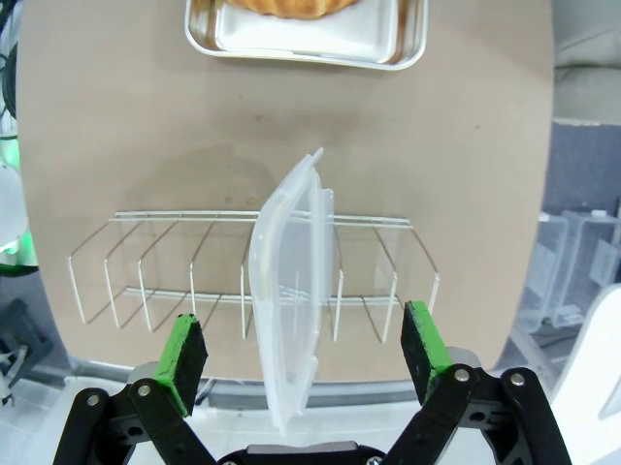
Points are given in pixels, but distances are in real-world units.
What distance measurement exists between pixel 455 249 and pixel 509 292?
9.9 centimetres

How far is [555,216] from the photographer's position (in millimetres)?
1249

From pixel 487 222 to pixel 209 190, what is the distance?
0.943 feet

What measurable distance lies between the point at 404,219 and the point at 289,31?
211 mm

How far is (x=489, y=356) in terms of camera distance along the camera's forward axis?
398 mm

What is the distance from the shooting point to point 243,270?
0.353m

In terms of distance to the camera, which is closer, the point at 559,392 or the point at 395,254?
the point at 395,254

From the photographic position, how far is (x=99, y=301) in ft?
1.219

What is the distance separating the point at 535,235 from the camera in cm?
34.8

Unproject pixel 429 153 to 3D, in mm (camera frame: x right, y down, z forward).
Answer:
(110, -82, 320)

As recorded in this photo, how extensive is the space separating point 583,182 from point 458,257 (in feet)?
4.434

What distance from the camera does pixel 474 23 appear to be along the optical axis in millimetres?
278

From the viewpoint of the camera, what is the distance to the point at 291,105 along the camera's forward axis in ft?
1.005

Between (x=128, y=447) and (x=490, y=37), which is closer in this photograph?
(x=128, y=447)

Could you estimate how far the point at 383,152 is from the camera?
32.0 cm

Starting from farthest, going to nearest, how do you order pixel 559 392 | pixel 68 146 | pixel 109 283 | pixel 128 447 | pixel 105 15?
pixel 559 392 > pixel 109 283 > pixel 68 146 > pixel 105 15 > pixel 128 447

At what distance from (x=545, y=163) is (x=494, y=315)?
0.187 metres

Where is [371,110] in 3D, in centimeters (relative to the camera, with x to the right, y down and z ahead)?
(5.2, -11.9, 30.8)

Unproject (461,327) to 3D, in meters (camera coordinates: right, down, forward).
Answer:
(0.173, 0.105, 0.382)

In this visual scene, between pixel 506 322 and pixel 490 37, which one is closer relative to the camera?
pixel 490 37

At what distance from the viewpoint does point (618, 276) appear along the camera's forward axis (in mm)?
1226

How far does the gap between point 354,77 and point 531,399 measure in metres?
0.294

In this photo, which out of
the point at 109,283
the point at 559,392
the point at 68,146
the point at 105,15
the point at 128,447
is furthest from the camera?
the point at 559,392
